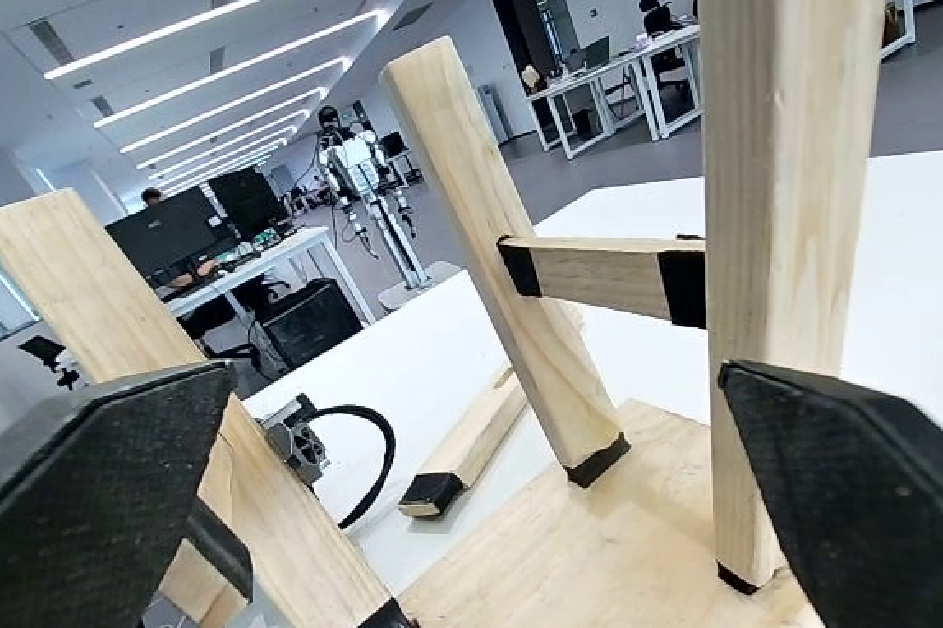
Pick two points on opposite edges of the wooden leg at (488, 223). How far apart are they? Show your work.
Real size: about 22.6 cm
Endpoints: (413, 53), (599, 474)
Apparent size = sqrt((599 - 413)^2 + (474 - 53)^2) = 460 px
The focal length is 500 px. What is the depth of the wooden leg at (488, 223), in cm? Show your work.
Depth = focal length * real size / apparent size = 500 * 22.6 / 460 = 24.6 cm
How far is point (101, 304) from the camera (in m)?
0.20
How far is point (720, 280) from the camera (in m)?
0.12
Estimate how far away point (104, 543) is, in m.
0.07
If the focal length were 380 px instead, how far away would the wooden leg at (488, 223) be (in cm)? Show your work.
Depth = focal length * real size / apparent size = 380 * 22.6 / 460 = 18.7 cm
